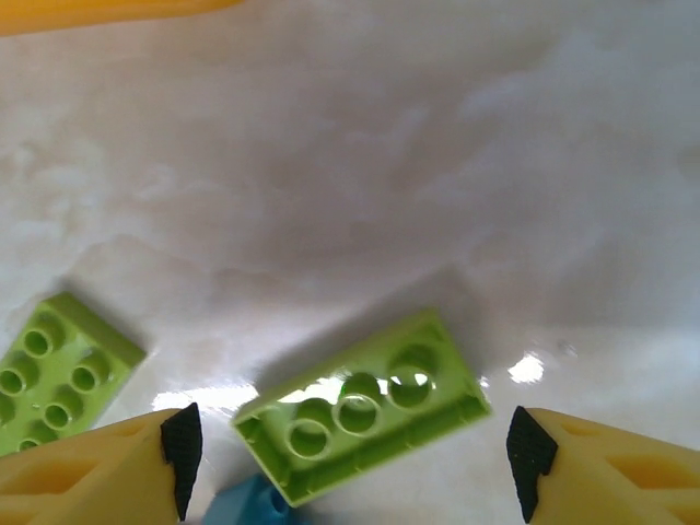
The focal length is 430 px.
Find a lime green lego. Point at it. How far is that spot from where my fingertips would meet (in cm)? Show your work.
Where the fingertips would meet: at (353, 429), depth ≈ 9.3 cm
Lime green lego: at (399, 388), depth ≈ 11.8 cm
Forward = object depth - fingertip depth = 11.8 - 9.3 = 2.5 cm
Right of the fingertips ≈ 1.3 cm
Down from the fingertips ≈ -0.2 cm
Straight-line distance = √(forward² + right² + down²) = √(2.5² + 1.3² + (-0.2)²) = 2.8 cm
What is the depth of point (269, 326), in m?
0.126
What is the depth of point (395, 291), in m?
0.120
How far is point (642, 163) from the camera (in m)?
0.106
